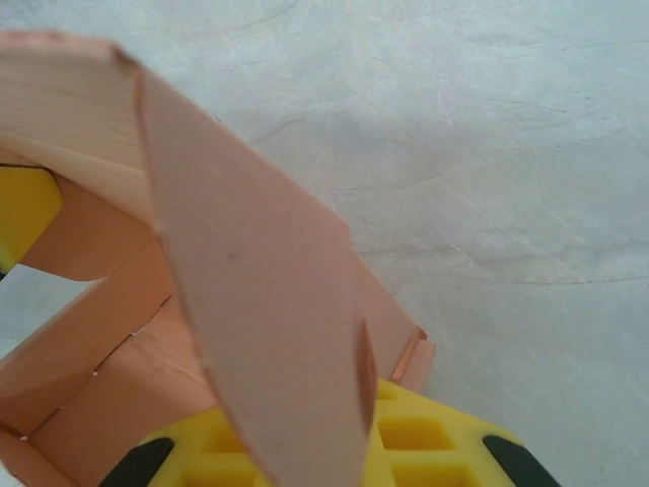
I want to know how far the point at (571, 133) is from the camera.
Looks like 0.204 m.
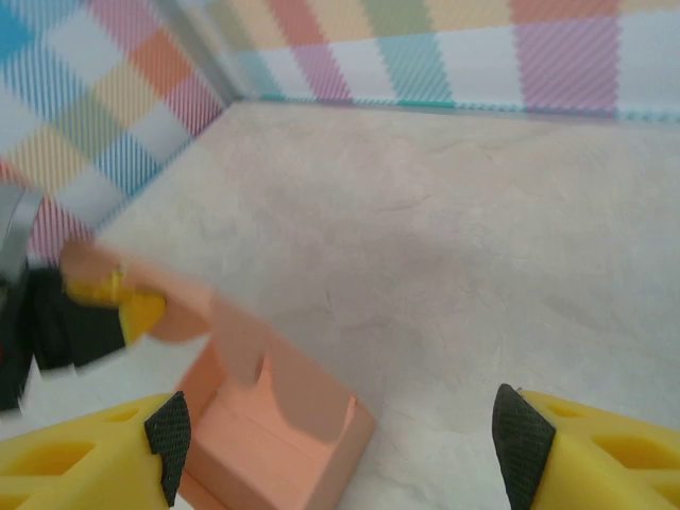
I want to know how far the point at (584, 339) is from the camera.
Looks like 0.263 m.
